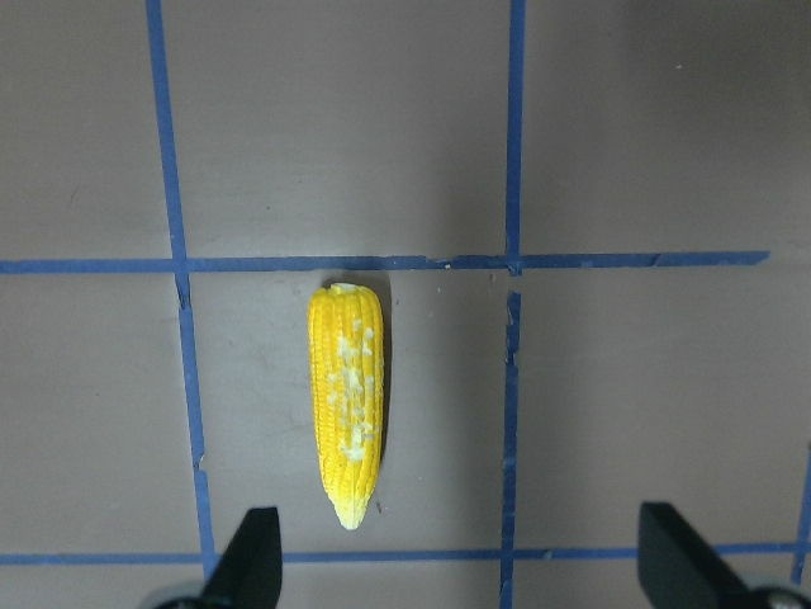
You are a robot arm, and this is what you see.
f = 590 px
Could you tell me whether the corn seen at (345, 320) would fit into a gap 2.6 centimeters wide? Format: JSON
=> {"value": false}
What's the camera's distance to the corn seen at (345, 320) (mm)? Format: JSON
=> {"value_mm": 386}
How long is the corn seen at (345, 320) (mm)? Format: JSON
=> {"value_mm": 184}
